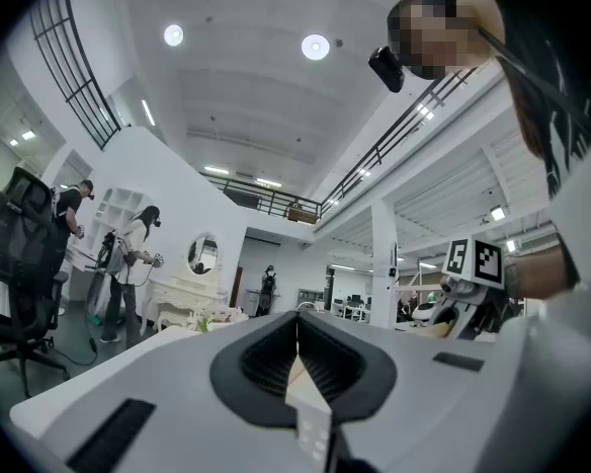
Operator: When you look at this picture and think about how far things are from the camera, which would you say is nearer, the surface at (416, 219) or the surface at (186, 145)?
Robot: the surface at (416, 219)
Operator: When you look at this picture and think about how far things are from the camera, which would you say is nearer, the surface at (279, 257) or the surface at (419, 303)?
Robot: the surface at (419, 303)
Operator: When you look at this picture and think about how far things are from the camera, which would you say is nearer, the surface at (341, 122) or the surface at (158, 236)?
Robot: the surface at (158, 236)
